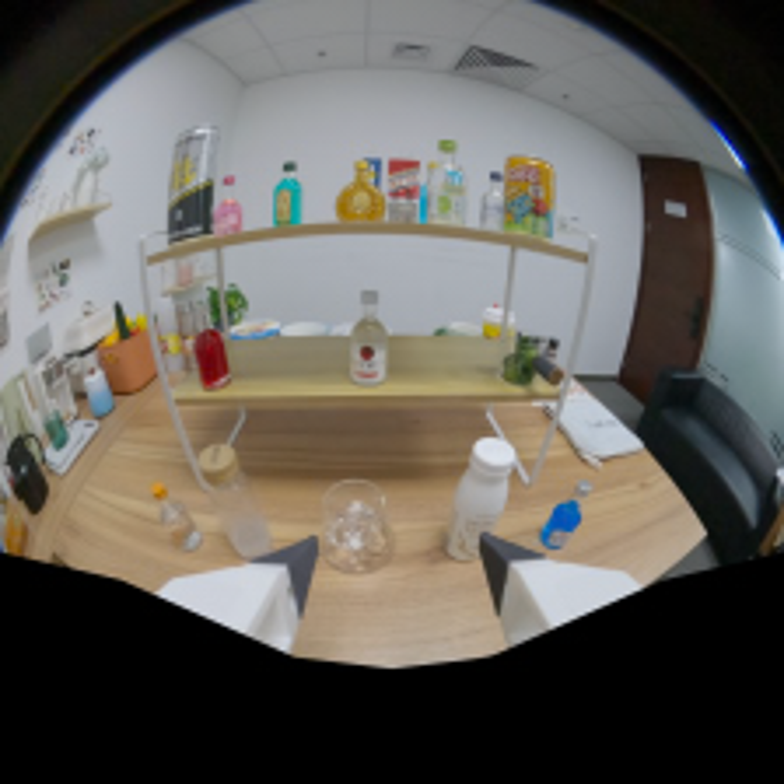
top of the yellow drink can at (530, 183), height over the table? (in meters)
~0.412 m
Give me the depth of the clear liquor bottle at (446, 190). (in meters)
~0.231 m
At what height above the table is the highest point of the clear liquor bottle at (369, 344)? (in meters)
~0.255 m
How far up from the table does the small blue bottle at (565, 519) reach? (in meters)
~0.099 m
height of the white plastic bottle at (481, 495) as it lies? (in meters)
~0.152 m
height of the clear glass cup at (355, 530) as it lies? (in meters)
~0.072 m
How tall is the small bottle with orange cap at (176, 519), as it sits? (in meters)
~0.099 m
